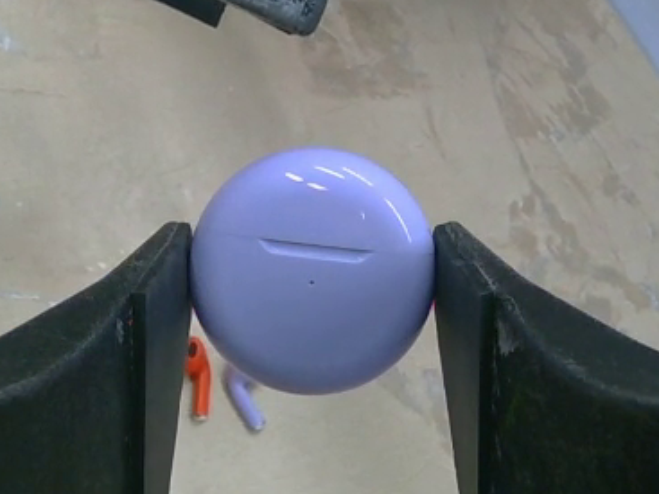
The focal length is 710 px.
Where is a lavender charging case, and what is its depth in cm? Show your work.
Location: (313, 250)
Endpoints: (312, 148), (312, 392)
Size in the image = 392 − 148 = 244 px
Physical size ≈ 4.7 cm
Distance = focal length × physical size ÷ size in the image = 710 × 4.7 ÷ 244 = 13.7 cm
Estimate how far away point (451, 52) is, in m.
0.455
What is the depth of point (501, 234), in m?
0.396
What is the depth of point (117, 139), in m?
0.331
